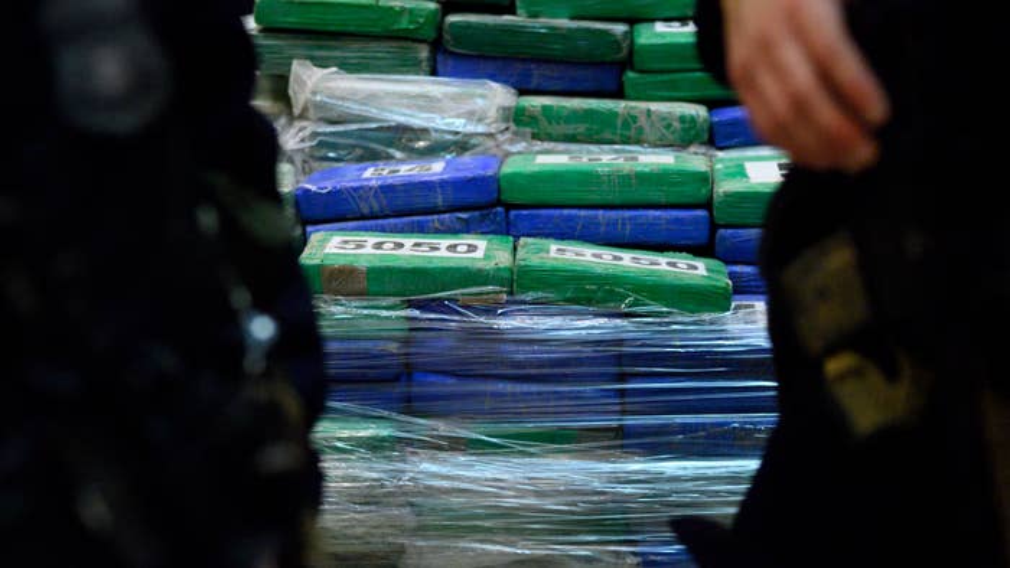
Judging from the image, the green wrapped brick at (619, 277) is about 0.7 feet long.
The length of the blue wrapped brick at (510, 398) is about 0.6 feet.
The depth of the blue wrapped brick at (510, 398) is 4.8 feet.
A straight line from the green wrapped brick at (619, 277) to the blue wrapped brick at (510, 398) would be 0.5 feet long.
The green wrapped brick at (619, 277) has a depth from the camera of 4.8 feet.
